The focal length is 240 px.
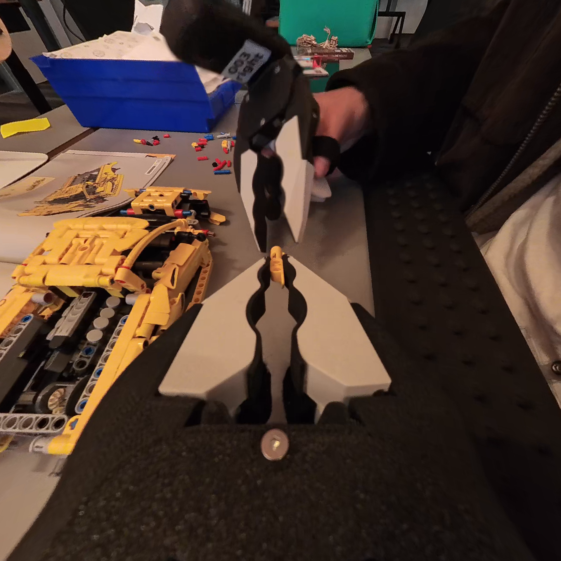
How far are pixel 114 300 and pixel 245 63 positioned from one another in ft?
0.710

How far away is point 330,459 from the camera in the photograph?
4.7cm

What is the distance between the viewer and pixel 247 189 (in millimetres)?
229

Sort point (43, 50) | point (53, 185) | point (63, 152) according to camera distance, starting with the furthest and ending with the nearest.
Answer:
point (43, 50), point (63, 152), point (53, 185)

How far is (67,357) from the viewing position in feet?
0.478

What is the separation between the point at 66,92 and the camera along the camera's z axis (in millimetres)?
416

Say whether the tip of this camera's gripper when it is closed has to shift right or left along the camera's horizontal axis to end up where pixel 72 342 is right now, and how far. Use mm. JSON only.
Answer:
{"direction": "left", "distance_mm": 128}

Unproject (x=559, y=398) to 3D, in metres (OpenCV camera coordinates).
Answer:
(0.174, 0.074, 0.147)

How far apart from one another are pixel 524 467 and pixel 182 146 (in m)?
0.524

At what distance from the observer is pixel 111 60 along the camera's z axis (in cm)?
36.6

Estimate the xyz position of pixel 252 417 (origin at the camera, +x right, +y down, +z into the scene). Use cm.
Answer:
(-1.8, 8.8, 15.2)

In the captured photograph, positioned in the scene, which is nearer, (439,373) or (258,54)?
(439,373)

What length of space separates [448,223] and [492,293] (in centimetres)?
8.8

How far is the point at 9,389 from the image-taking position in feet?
0.452

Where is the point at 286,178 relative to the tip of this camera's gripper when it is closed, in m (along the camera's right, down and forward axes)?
(0.005, -0.071, 0.044)

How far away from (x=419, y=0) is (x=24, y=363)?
23.348ft

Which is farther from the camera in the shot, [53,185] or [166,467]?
[53,185]

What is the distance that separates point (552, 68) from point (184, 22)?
25.1 centimetres

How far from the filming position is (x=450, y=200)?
266 mm

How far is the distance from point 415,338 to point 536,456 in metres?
0.076

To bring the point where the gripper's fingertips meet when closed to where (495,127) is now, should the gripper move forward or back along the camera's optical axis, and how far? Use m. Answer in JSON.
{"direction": "forward", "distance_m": 0.050}

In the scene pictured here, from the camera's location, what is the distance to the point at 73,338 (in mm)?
145

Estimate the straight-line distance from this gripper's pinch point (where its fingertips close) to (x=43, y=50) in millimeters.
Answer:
4697

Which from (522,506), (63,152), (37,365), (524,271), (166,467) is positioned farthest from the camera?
(63,152)

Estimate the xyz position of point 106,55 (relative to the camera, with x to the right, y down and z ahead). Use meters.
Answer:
(-0.312, -0.404, 0.423)

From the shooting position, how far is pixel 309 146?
7.33 inches

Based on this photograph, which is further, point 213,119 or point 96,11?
point 96,11
